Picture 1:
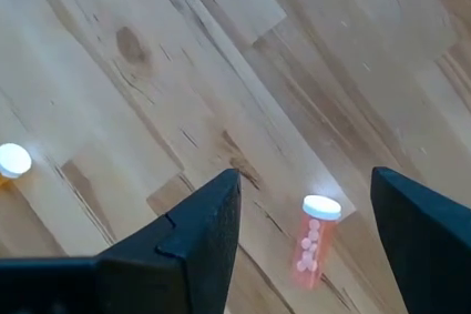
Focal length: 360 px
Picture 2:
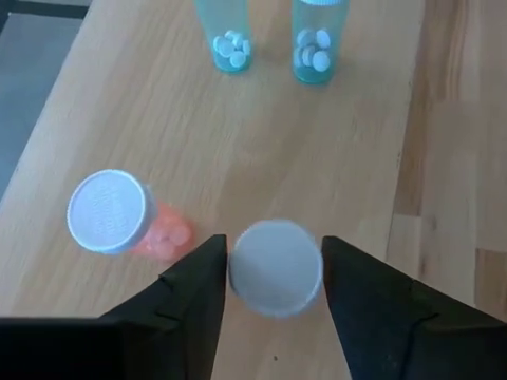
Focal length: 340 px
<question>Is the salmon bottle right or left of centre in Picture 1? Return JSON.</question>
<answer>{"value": "right"}</answer>
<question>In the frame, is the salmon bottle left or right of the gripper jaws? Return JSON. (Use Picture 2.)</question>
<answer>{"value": "left"}</answer>
